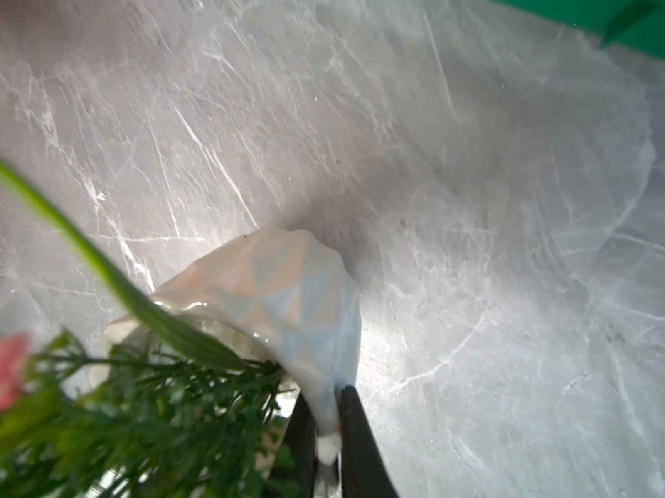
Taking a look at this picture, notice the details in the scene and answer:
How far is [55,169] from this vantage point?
22.5cm

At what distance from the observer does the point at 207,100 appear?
0.199 meters

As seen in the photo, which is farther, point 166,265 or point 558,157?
point 166,265

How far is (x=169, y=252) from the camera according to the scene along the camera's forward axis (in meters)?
0.220

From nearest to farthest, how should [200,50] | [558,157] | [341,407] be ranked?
[341,407] → [558,157] → [200,50]

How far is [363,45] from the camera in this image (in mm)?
179

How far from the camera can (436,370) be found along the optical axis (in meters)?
0.201

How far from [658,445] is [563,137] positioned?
19.6cm

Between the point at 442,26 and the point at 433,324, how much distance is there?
7.06 inches

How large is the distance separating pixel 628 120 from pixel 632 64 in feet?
0.093

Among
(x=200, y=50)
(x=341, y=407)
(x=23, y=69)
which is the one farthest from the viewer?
(x=23, y=69)

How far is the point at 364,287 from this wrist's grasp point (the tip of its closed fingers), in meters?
0.110

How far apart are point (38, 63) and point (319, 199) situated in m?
0.247

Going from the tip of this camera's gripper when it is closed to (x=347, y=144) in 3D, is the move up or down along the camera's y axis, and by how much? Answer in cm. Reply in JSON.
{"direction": "up", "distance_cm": 11.5}

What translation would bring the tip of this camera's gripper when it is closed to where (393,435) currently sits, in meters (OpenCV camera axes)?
(0.046, 0.082, 0.117)

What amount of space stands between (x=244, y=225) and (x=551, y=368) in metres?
0.231

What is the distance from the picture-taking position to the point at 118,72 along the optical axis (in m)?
0.206

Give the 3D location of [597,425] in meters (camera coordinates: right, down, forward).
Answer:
(0.176, 0.109, 0.190)

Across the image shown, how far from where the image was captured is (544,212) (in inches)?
6.97

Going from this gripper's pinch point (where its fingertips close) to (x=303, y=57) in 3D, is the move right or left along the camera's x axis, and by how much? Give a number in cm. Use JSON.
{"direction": "left", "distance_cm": 1.9}

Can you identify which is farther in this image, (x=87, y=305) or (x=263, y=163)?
(x=87, y=305)

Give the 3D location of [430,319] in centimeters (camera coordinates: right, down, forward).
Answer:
(6.8, 4.6, 19.7)

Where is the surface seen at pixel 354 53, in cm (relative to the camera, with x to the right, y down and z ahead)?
(1.4, -11.9, 18.0)

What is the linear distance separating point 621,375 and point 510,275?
92 millimetres

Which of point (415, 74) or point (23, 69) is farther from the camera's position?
point (23, 69)

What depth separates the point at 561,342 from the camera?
0.186 metres

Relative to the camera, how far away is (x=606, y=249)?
175 mm
